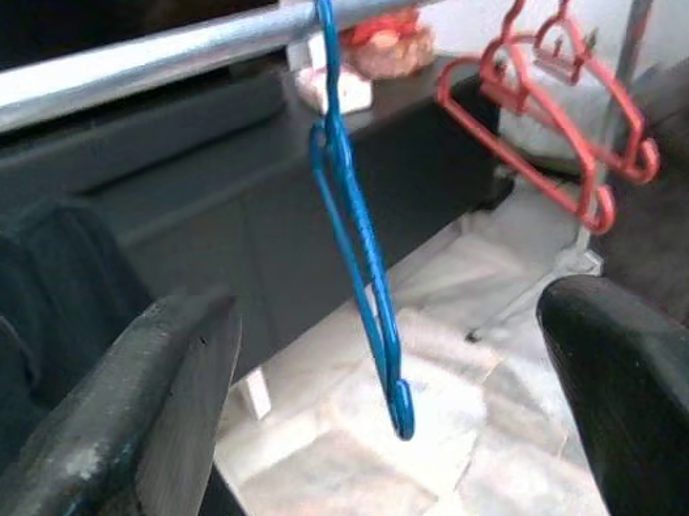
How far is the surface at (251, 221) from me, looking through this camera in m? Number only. 0.809
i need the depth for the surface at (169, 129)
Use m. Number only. 0.864
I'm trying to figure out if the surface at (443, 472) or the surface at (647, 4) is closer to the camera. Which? surface at (647, 4)
